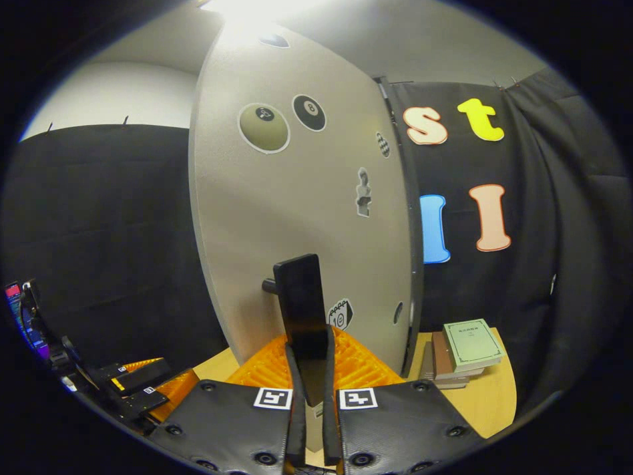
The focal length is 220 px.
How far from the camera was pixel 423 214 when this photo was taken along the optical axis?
76.0 cm

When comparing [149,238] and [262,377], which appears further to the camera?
[149,238]

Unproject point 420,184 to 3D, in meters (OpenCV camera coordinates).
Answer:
(0.415, -0.242, 0.754)

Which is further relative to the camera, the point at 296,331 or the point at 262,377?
the point at 296,331

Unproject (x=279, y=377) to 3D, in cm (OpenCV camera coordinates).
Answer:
(-1.7, 7.2, 7.7)

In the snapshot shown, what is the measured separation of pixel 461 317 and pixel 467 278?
206mm

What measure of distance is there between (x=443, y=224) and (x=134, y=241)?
121.8cm

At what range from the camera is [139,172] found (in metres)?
0.607

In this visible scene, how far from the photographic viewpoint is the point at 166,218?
2.349ft

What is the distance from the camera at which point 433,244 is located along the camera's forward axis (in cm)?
75.5

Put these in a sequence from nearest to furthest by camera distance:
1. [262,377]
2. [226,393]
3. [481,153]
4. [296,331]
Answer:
[226,393]
[262,377]
[296,331]
[481,153]

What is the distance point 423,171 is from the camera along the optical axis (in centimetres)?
74.5

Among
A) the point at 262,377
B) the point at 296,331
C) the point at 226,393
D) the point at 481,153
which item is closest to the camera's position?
the point at 226,393

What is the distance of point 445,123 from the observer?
0.685 metres

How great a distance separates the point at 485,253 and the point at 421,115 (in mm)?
721

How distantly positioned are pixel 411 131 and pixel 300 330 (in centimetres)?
93.7

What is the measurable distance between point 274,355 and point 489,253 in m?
0.926

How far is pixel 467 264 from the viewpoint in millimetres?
711

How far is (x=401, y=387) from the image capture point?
0.058 meters

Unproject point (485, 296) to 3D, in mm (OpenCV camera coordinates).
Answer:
(727, 280, 670)

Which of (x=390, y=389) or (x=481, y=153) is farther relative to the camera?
(x=481, y=153)

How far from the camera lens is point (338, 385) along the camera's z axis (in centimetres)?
6.9
